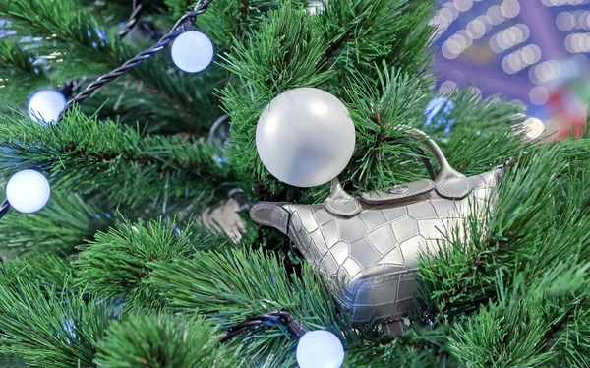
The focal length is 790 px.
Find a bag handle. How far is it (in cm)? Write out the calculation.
Location: (442, 178)
Edges: (324, 202), (453, 168)
Size in pixels = sqrt((453 - 324)^2 + (202 - 168)^2) = 133 px
Physical size ≈ 7.8 cm
Distance = focal length * physical size / size in pixels = 790 * 7.8 / 133 = 46.3 cm
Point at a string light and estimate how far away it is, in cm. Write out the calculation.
Location: (28, 191)
Edges: (6, 195), (50, 188)
Size in pixels = sqrt((50 - 6)^2 + (195 - 188)^2) = 45 px
Physical size ≈ 2.8 cm
Distance = focal length * physical size / size in pixels = 790 * 2.8 / 45 = 49.2 cm
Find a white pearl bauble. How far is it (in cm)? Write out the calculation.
Location: (305, 137)
Edges: (272, 174), (338, 99)
Size in pixels = sqrt((338 - 272)^2 + (174 - 99)^2) = 100 px
Physical size ≈ 5.6 cm
Distance = focal length * physical size / size in pixels = 790 * 5.6 / 100 = 44.2 cm
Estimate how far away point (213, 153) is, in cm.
58.3
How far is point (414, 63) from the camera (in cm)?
52.0
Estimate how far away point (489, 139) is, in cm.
52.7
